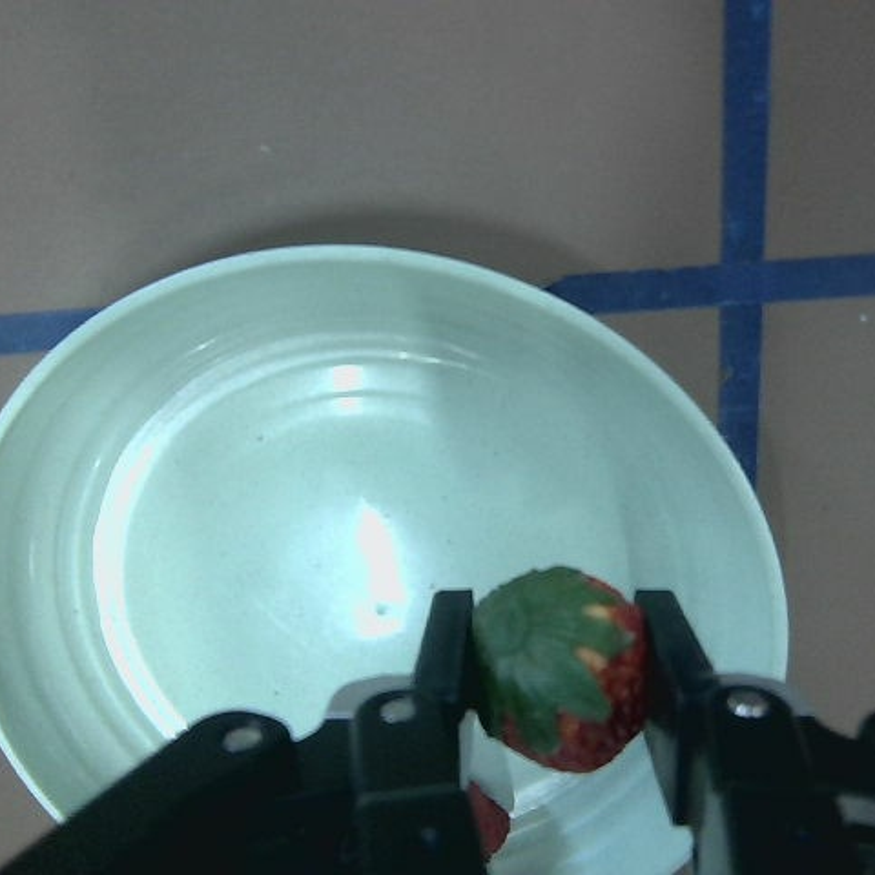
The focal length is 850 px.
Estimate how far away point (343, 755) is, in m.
0.104
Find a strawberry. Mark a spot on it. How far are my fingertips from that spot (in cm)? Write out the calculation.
Where the fingertips would meet: pixel (555, 642), depth ≈ 15.9 cm
Strawberry: pixel (558, 633), depth ≈ 13.0 cm
Forward = object depth - fingertip depth = 13.0 - 15.9 = -2.9 cm
Right of the fingertips ≈ -0.2 cm
Down from the fingertips ≈ -0.8 cm
Straight-line distance = sqrt(forward^2 + right^2 + down^2) = sqrt((-2.9)^2 + (-0.2)^2 + (-0.8)^2) = 3.0 cm
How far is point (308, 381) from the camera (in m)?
0.199
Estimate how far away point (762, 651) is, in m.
0.203
